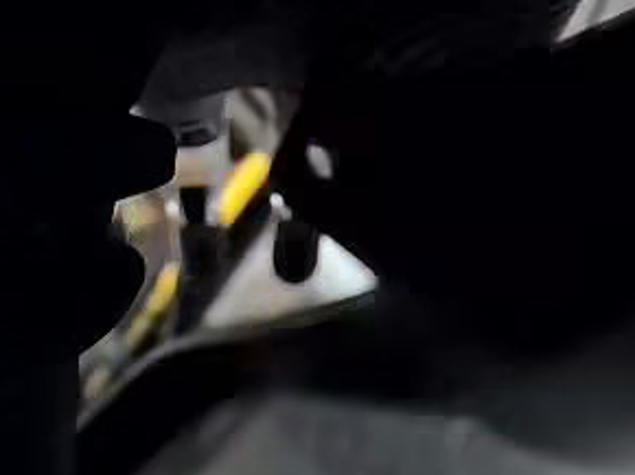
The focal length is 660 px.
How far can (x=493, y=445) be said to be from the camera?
4.35 inches

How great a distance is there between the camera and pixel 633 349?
107 millimetres

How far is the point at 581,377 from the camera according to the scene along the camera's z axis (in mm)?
110

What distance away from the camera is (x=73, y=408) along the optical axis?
5.6 centimetres
